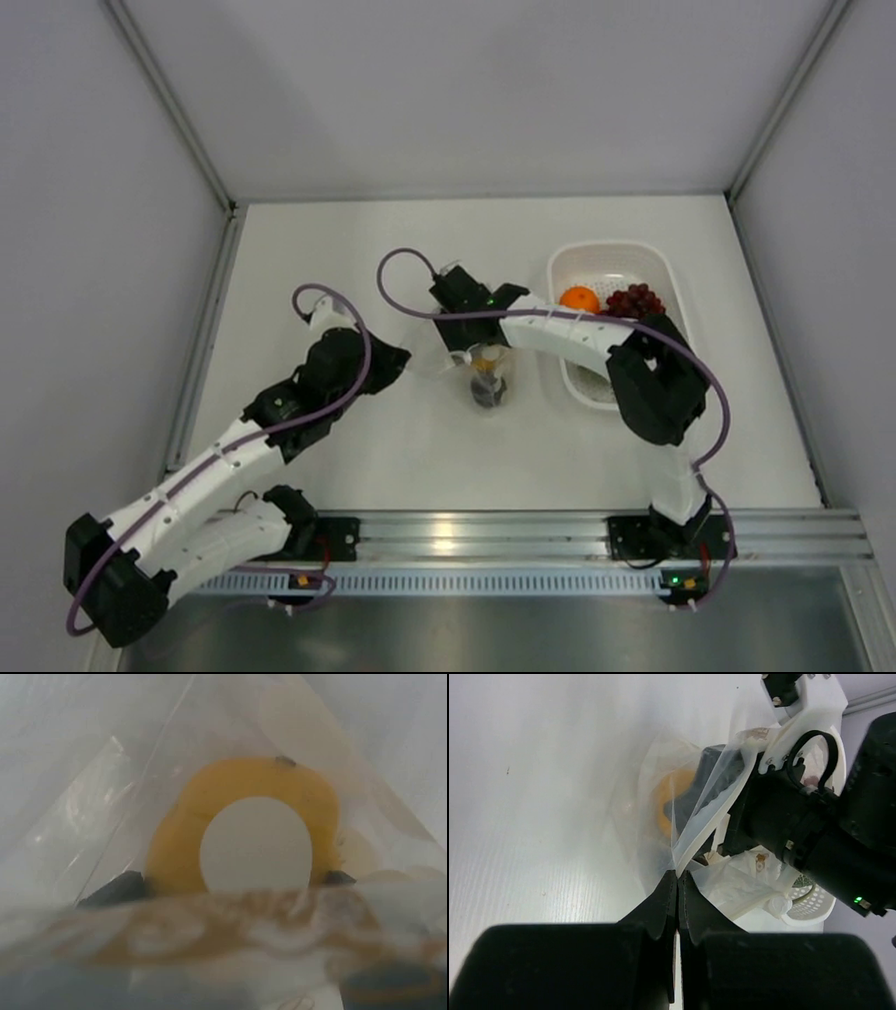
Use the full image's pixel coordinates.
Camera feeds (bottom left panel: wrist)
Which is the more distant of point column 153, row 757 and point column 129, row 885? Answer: Point column 153, row 757.
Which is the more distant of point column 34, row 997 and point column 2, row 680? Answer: Point column 2, row 680.
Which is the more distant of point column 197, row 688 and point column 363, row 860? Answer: Point column 363, row 860.
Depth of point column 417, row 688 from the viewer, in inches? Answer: I'd estimate 6.9 in.
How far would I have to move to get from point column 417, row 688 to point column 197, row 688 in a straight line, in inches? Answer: I get 3.6 in.
